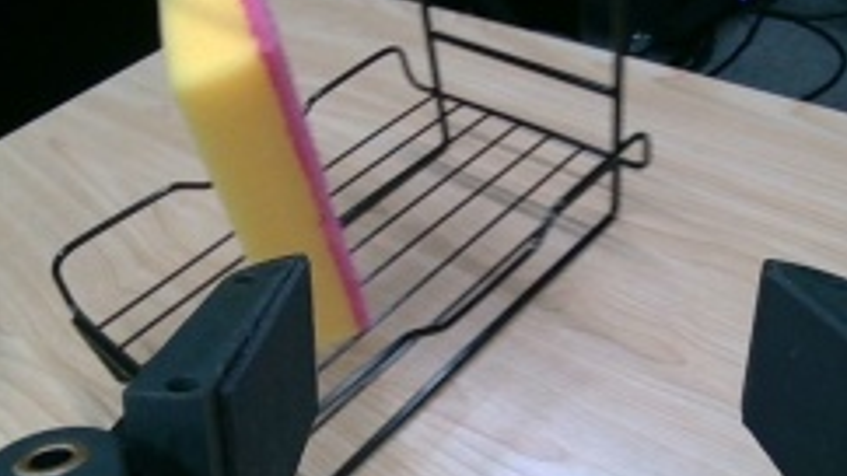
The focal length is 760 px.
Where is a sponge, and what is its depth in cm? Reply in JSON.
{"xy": [222, 43], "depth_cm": 19.8}
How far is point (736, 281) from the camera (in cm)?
30.4
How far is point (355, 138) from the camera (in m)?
0.42
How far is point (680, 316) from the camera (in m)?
0.30
